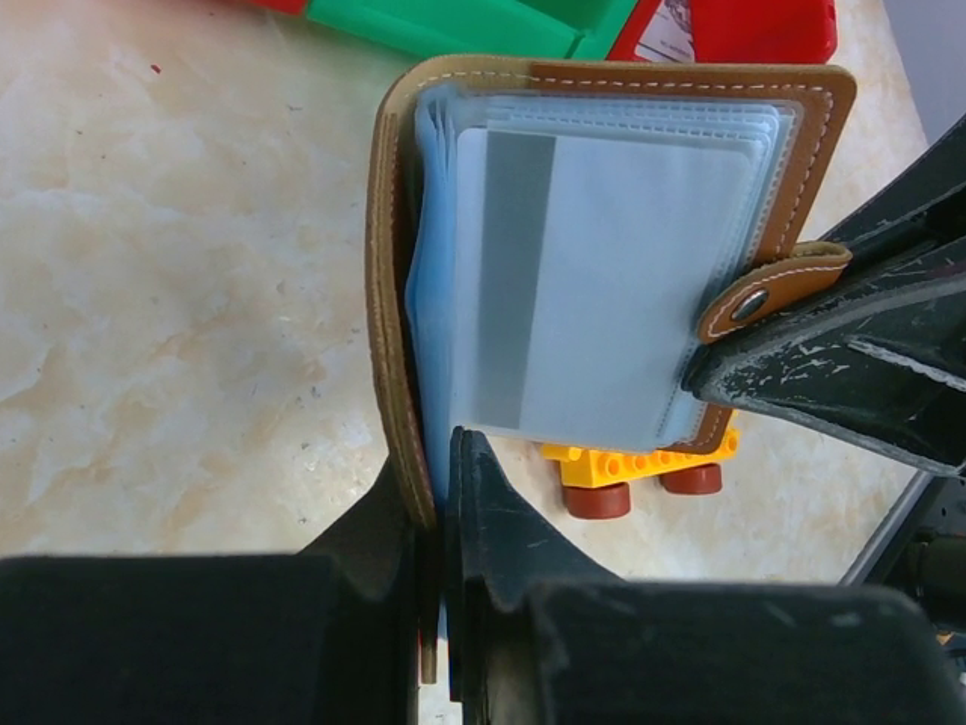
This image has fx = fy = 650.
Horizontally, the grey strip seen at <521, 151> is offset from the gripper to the right.
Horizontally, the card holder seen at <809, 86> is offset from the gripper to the right.
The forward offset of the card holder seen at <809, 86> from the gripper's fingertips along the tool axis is 3 centimetres.
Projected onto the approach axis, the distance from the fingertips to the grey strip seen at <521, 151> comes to 2 centimetres.
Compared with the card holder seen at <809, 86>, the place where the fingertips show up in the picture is lower.
